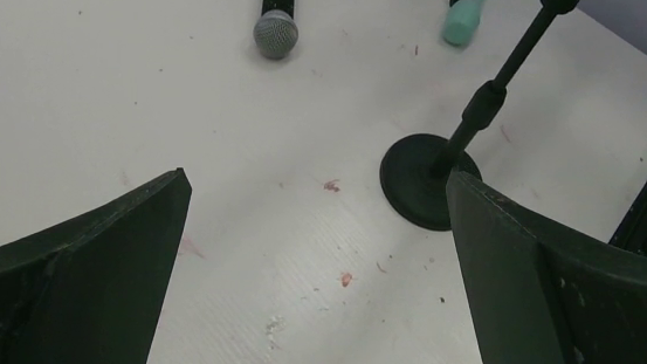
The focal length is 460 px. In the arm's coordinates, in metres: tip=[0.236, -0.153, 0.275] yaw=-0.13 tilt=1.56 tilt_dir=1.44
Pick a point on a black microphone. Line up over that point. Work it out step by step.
Black microphone: at (275, 32)
Spot straight below the gripper: (262, 363)
Offset right in the image ≈ -0.021 m, after correcting for the viewing angle (in raw pixels, the point is right of the landing spot)
Offset up in the image ≈ 0.324 m
Image right, in the arm's axes = (cos(yaw), sin(yaw)) = (cos(-0.13), sin(-0.13)) = (0.992, -0.130)
Image up, in the arm's axes = (-sin(yaw), cos(yaw)) = (0.130, 0.992)
Move = offset right × image right + offset up × image up = -0.021 × (0.992, -0.130) + 0.324 × (0.130, 0.992) = (0.021, 0.324) m
Goal = tip + move = (0.236, -0.153) + (0.021, 0.324) = (0.257, 0.171) m
Distance to move = √(0.021² + 0.324²) = 0.325 m
Lined up before moving (within 0.02 m)? 0.325 ≥ 0.02, so no
